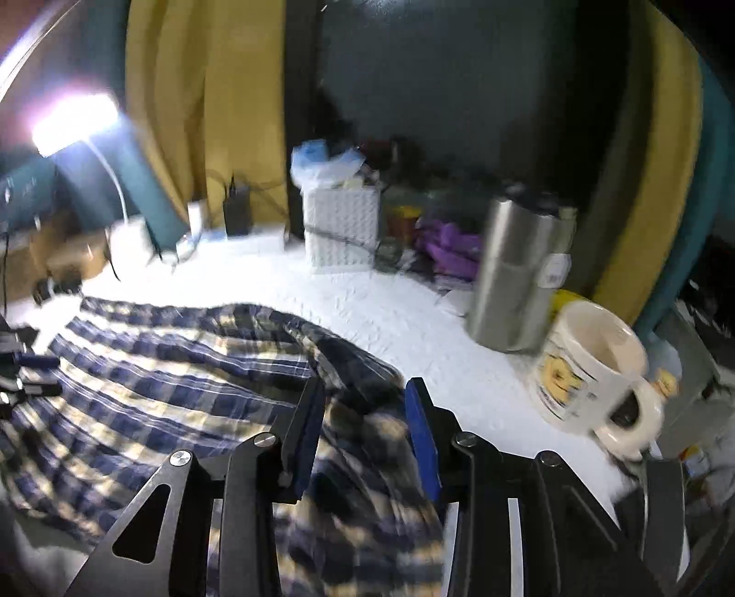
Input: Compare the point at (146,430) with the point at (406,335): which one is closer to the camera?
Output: point at (146,430)
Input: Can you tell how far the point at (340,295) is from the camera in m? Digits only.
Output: 0.333
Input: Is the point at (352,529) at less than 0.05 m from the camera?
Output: no
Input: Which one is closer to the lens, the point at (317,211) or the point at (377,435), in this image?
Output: point at (377,435)
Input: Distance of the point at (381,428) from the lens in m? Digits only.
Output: 0.154
